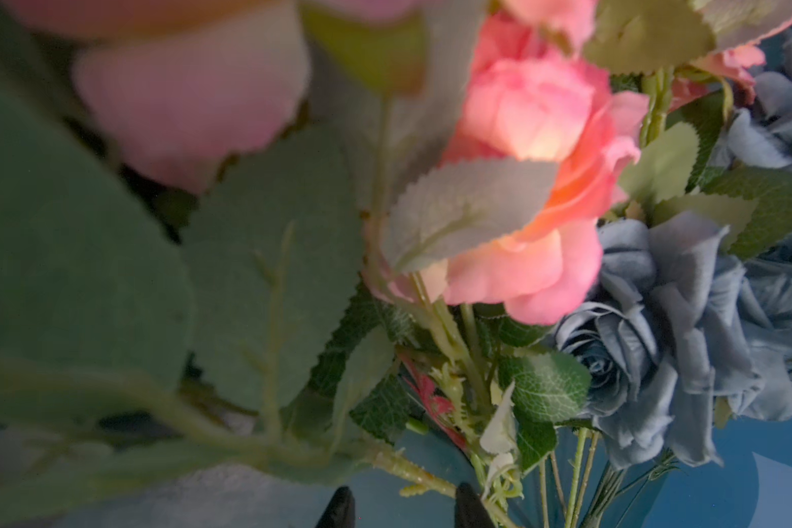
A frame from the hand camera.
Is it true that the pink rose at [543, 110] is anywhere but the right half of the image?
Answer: no
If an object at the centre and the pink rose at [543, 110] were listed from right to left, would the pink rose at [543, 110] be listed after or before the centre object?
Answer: before
